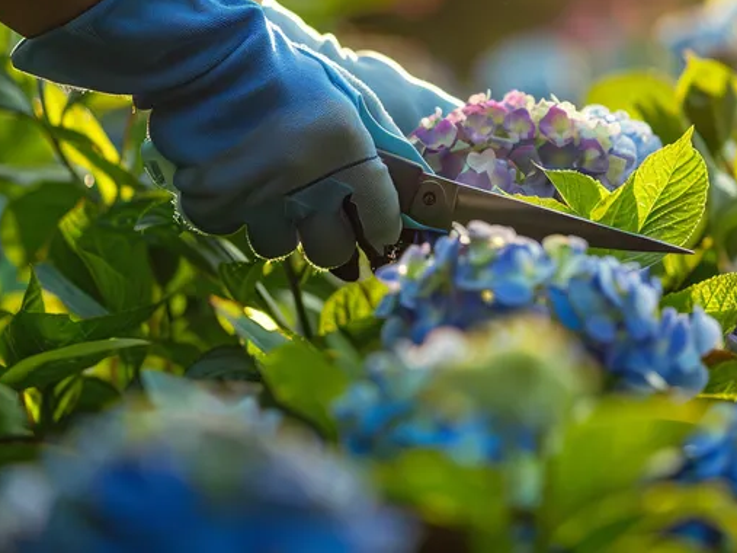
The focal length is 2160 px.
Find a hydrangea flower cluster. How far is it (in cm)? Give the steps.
Position in the image: (554, 291)
Edge pixels: (383, 268), (720, 341)
Size in pixels = √((720 − 383)² + (341 − 268)²) = 345 px
True size ≈ 11.3 cm
Distance = focal length × true size / size in pixels = 2160 × 11.3 / 345 = 70.7 cm
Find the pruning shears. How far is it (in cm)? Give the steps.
Position in the image: (444, 203)
Edge pixels: (143, 150), (688, 251)
Size in pixels = √((688 − 143)² + (251 − 150)²) = 554 px
True size ≈ 22.4 cm
Distance = focal length × true size / size in pixels = 2160 × 22.4 / 554 = 87.3 cm
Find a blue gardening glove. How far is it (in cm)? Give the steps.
Position in the image: (231, 105)
Edge pixels: (103, 0), (394, 242)
Size in pixels = √((394 − 103)² + (242 − 0)²) = 378 px
True size ≈ 15.2 cm
Distance = focal length × true size / size in pixels = 2160 × 15.2 / 378 = 86.9 cm
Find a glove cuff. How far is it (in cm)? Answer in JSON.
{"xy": [148, 26], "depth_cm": 85.0}
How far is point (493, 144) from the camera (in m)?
0.92
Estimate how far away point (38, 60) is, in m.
0.86
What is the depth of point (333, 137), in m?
0.86
